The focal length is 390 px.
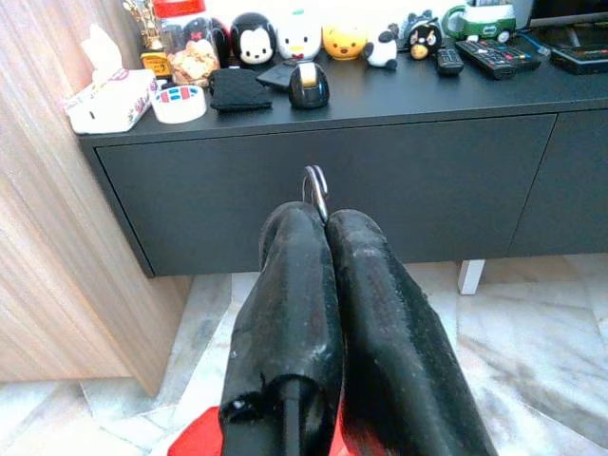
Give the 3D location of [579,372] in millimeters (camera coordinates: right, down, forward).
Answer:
(592, 320, 818)

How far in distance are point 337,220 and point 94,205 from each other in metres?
0.700

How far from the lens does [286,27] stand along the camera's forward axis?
0.808 m

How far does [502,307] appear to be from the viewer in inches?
37.63

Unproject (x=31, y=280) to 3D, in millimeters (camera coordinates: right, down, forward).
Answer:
(-433, 90, 606)

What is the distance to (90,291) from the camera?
0.649m

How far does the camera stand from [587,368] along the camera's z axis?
82.5 centimetres

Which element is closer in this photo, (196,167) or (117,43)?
(196,167)

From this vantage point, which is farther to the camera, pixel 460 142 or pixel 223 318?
pixel 223 318

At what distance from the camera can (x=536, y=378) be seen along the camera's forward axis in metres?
0.819

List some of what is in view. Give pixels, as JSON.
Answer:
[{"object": "metal key ring", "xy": [316, 191]}]

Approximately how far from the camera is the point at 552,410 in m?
0.769

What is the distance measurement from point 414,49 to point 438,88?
0.173 m

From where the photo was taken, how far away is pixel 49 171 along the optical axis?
57.1 cm

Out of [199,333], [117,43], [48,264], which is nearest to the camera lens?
[48,264]

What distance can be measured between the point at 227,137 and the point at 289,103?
12.9cm

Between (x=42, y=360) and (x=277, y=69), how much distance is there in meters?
0.747

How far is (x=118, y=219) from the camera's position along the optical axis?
2.412ft
